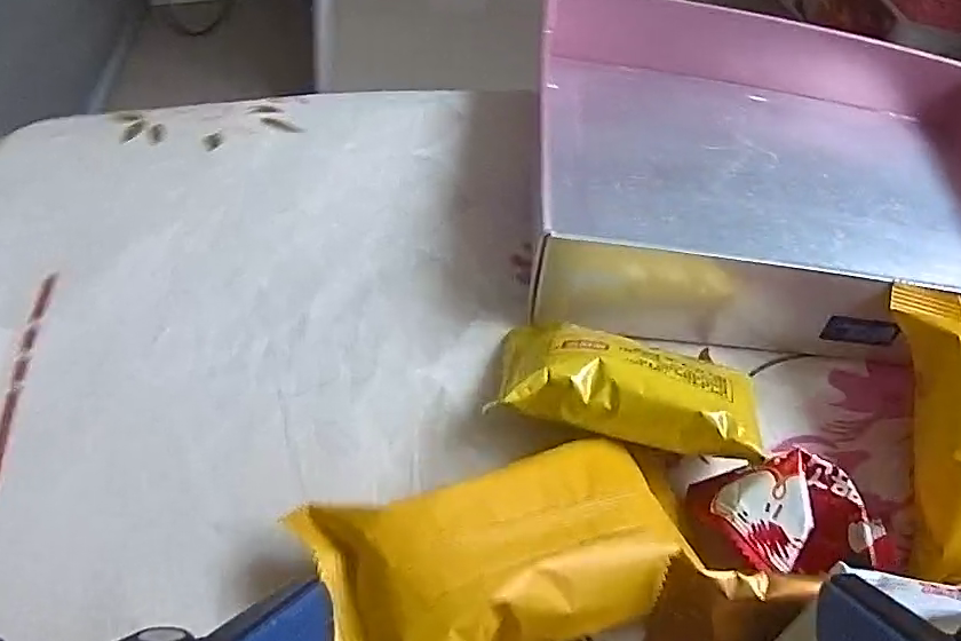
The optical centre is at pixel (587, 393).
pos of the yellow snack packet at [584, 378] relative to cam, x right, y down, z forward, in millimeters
(3, -3, 258)
